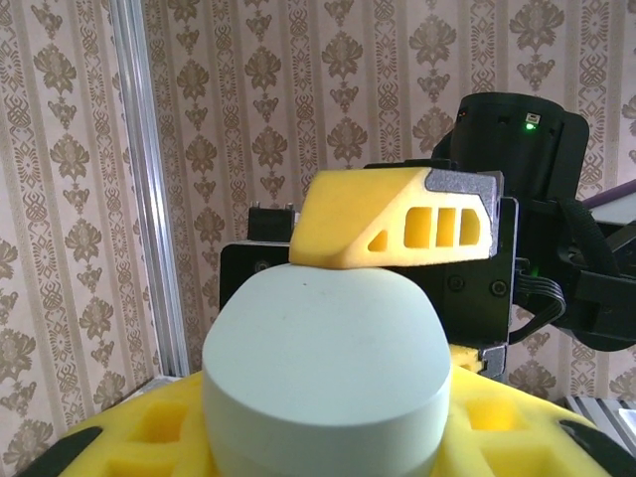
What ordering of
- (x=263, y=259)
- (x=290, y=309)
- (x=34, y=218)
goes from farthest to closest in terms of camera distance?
(x=34, y=218) > (x=263, y=259) > (x=290, y=309)

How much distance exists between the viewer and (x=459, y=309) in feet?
0.48

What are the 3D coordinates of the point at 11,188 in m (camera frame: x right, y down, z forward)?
(-0.431, -0.071, 0.532)

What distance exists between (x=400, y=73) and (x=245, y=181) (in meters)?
0.32

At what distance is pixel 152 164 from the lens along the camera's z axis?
74.3cm

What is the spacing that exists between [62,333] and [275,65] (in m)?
0.56

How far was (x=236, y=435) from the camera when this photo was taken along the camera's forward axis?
0.180ft

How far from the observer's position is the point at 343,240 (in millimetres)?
82

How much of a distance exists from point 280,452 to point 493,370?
4.12 inches

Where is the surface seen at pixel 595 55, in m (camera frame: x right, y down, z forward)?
(0.378, -0.254, 0.528)

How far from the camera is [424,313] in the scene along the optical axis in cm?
7.2

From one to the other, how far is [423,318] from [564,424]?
0.03 metres

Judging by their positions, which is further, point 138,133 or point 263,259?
point 138,133

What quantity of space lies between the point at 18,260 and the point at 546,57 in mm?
800

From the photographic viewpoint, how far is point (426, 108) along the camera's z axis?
23.67 inches

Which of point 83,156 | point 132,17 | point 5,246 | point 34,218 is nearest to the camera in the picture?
point 5,246

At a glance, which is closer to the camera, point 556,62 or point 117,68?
point 556,62

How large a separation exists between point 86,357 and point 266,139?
0.48 m

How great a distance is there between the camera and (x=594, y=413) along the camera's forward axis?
0.56 meters

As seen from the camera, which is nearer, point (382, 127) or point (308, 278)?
point (308, 278)

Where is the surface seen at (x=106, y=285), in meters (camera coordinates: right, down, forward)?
(-0.379, 0.082, 0.680)

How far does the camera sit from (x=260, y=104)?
26.70 inches

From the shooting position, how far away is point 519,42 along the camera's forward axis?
55.1cm
